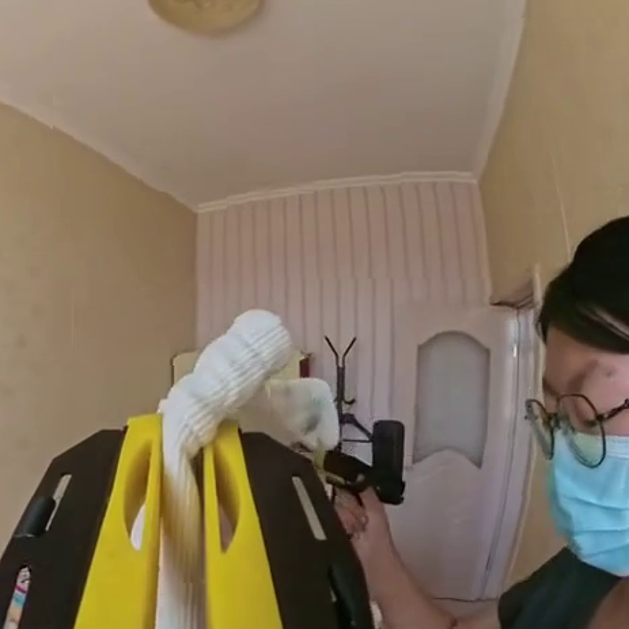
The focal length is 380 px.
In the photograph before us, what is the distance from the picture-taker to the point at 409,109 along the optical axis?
2037 mm

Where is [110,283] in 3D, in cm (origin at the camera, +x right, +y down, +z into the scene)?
(-116.4, -23.1, 204.4)

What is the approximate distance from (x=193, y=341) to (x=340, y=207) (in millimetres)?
1450

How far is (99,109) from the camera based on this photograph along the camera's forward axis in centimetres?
178.5

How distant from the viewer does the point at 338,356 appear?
2.555 metres

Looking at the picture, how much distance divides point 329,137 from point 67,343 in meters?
1.928

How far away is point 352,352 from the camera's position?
2551 millimetres

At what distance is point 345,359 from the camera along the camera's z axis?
2.549 metres

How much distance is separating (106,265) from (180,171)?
0.913m

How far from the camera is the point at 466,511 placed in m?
2.249

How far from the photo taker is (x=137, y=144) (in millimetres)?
2161

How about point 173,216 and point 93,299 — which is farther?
point 173,216

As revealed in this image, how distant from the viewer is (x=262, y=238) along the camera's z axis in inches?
111.70

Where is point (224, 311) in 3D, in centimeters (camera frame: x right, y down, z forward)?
(-64.8, -2.9, 278.3)

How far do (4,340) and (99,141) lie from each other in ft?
4.613

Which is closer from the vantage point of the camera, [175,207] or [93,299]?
[93,299]

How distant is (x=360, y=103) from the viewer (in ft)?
6.617

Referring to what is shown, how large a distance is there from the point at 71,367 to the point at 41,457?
49.9cm

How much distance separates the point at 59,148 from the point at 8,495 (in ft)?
6.247

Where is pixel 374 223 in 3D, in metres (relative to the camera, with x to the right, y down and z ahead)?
(0.420, -0.620, 2.677)
